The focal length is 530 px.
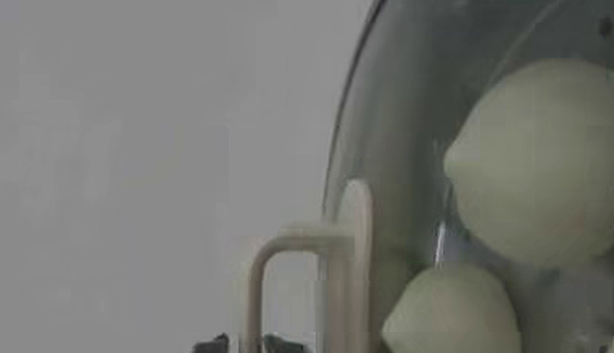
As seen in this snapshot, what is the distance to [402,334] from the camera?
280 millimetres

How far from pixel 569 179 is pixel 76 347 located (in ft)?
1.529

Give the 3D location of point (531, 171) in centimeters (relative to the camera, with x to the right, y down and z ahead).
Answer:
(7.8, -0.1, 20.2)

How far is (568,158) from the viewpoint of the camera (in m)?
0.197

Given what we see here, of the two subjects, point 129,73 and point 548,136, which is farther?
point 129,73

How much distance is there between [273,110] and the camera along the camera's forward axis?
530mm

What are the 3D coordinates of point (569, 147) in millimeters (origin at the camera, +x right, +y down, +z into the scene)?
(88, -9, 197)

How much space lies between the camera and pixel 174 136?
20.24 inches

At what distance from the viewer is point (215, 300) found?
519mm

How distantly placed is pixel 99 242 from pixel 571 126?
0.428 meters

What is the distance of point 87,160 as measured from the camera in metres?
0.494

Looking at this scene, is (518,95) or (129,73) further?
(129,73)

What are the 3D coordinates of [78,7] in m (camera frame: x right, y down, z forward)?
(-0.221, -0.163, 0.496)

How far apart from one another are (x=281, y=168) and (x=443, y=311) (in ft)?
0.991

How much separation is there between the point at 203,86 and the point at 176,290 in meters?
0.205

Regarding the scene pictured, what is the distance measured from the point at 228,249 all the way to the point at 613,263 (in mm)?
362

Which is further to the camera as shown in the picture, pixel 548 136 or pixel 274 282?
pixel 274 282

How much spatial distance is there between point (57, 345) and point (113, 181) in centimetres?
17.5

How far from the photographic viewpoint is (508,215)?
212mm

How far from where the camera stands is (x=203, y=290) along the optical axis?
52.0cm

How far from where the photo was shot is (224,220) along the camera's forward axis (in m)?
0.526
